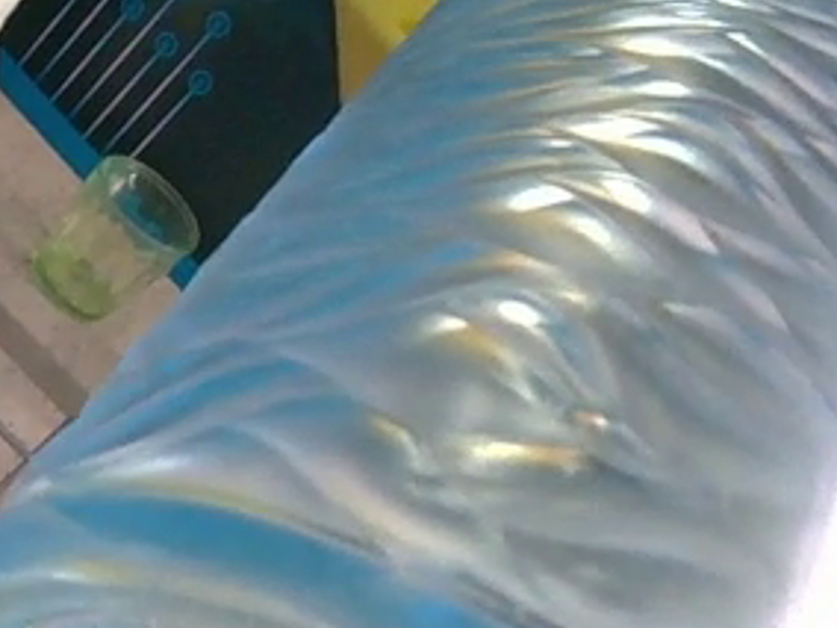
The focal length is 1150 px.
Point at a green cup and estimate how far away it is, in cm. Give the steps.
Location: (104, 231)
Opposite edges: (54, 297), (169, 183)
Apparent span = √((169 − 54)² + (297 − 183)²) = 162 px
Real span ≈ 9.6 cm
Depth = focal length × real span ÷ apparent span = 1150 × 9.6 ÷ 162 = 68.1 cm
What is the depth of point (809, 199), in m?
0.100
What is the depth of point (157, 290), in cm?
76.8
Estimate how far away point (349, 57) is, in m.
0.196
